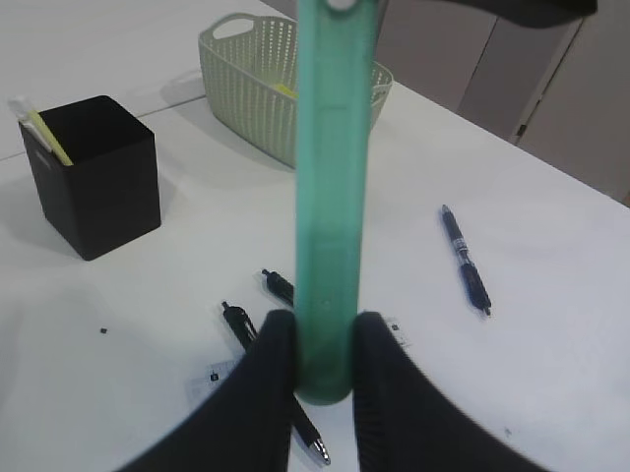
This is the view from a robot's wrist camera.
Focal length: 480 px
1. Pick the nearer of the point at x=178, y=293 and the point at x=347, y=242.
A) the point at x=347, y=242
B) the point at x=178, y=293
A) the point at x=347, y=242
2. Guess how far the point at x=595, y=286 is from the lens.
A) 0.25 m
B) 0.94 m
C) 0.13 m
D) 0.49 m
D) 0.49 m
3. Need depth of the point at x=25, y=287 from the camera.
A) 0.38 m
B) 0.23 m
A) 0.38 m
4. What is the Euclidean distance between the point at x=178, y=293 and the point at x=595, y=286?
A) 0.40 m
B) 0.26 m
A) 0.40 m
